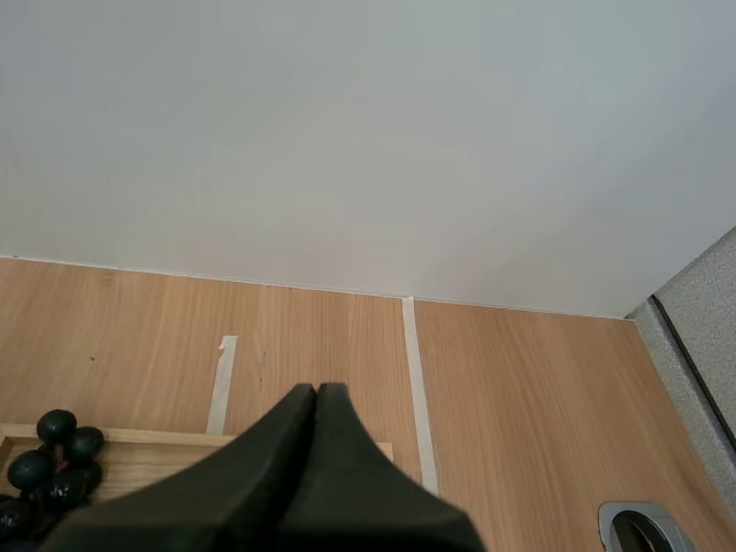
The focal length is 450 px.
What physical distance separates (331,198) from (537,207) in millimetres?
166

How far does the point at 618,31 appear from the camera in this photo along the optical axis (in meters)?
0.251

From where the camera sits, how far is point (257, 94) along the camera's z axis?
27.2 cm

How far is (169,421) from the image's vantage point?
1.076ft

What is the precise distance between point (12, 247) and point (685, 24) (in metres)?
0.510

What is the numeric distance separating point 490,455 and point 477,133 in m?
0.255

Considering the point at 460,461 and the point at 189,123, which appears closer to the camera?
the point at 189,123

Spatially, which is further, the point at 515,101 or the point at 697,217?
the point at 697,217

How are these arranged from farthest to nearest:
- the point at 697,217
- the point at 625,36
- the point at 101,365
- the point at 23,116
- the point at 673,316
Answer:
the point at 673,316 > the point at 697,217 > the point at 101,365 > the point at 23,116 > the point at 625,36

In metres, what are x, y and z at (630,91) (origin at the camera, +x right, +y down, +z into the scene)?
(0.165, -0.121, 0.281)

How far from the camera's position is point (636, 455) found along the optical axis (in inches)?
15.66

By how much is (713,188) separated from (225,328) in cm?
41.6

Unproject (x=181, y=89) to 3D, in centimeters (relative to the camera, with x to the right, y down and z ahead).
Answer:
(-11.4, -11.6, 26.7)

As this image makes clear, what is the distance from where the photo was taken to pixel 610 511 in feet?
1.179

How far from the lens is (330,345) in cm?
39.8

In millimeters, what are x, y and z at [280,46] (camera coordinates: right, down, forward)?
(-51, -132, 249)

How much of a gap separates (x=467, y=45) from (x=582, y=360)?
33.4 centimetres

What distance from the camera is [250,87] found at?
0.879 ft

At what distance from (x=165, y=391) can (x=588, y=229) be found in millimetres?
372

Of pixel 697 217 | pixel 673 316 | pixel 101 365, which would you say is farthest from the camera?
pixel 673 316

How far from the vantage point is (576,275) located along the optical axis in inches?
17.14

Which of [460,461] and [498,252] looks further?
[498,252]

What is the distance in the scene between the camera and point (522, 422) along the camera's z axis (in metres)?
0.393
